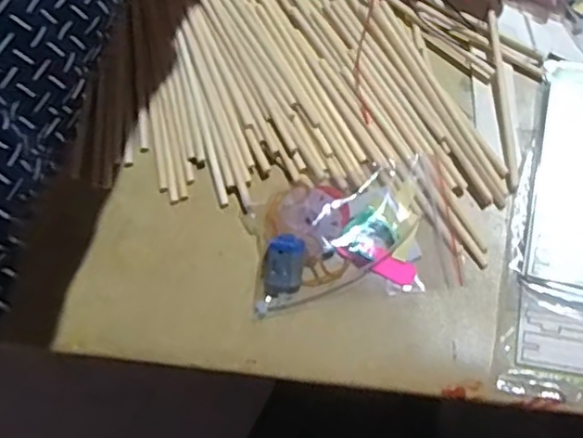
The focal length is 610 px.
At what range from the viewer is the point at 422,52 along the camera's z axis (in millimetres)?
381

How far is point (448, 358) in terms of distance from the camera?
0.340 metres

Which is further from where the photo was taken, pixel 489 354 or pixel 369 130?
pixel 369 130

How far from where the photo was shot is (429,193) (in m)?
0.354

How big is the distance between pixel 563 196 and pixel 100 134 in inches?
11.42

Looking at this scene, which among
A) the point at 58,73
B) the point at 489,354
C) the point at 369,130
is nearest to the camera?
the point at 58,73

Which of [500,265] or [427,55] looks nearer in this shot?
[500,265]

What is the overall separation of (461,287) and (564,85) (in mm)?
144

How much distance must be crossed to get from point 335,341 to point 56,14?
0.709ft

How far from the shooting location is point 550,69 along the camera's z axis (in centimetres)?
36.2

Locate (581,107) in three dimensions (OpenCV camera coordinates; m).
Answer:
(0.182, -0.069, 0.348)

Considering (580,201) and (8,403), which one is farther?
(8,403)

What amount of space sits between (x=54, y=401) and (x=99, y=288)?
25.03 inches

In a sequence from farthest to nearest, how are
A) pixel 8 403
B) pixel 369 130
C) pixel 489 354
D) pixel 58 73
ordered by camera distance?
pixel 8 403 → pixel 369 130 → pixel 489 354 → pixel 58 73

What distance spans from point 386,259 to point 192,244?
11.6 cm

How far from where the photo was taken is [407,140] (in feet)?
1.196

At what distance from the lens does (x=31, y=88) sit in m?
0.276

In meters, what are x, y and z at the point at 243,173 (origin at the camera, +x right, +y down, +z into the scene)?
(-0.026, -0.030, 0.385)

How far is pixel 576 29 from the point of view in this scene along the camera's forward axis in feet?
1.186

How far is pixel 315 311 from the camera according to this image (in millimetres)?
363

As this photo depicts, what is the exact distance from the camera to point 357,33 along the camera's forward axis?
37.8cm

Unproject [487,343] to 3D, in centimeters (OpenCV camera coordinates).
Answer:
(11.0, 6.8, 33.5)

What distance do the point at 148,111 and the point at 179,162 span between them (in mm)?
42
